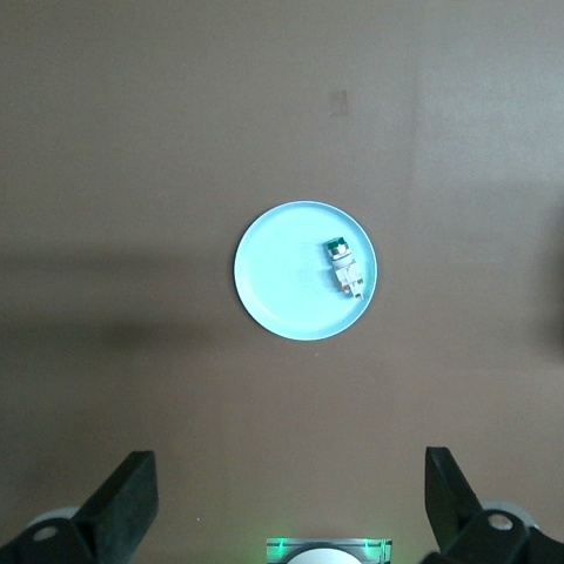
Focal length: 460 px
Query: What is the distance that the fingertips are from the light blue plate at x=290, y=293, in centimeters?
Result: My estimate: 45.0 cm.
